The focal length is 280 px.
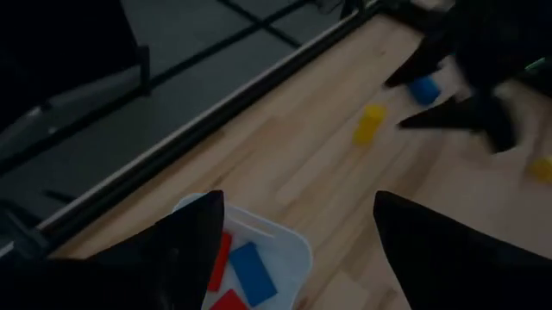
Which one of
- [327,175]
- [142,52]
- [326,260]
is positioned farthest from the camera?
[142,52]

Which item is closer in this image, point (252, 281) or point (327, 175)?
point (252, 281)

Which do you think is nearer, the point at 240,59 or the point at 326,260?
the point at 326,260

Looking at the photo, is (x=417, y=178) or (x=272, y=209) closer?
(x=272, y=209)

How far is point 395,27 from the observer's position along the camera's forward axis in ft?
2.010

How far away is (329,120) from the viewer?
1.464ft

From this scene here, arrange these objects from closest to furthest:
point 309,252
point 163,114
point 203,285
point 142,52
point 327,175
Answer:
point 203,285 → point 309,252 → point 327,175 → point 163,114 → point 142,52

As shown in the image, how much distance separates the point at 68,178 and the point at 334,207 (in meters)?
1.339

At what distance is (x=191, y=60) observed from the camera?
169.3cm

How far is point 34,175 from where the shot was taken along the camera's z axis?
1.237m

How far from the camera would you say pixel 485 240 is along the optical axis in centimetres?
6.7

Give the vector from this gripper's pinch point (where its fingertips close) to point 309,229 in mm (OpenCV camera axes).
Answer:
(28, 70, 235)

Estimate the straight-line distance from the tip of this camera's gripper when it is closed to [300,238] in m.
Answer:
0.156

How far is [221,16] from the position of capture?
1951 millimetres

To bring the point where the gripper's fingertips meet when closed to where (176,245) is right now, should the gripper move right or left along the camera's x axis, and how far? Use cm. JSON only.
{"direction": "left", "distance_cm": 3.4}

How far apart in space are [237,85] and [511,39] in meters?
1.475

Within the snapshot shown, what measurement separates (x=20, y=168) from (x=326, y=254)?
1.531m

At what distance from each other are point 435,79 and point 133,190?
1.801 feet

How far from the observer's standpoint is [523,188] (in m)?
0.408

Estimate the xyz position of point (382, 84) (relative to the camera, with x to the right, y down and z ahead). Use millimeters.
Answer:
(190, -132, 505)

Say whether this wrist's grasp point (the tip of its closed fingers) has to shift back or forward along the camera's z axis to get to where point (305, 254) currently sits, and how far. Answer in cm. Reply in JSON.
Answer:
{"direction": "forward", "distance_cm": 14.9}

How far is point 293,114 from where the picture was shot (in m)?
0.446

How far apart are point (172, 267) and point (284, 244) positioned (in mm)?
227

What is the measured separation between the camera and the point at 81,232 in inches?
12.57

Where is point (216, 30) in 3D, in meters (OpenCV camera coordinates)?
(-0.415, -0.853, 1.862)

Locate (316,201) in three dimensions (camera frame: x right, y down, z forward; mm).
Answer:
(51, 58, 366)

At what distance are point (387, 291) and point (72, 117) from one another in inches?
65.18
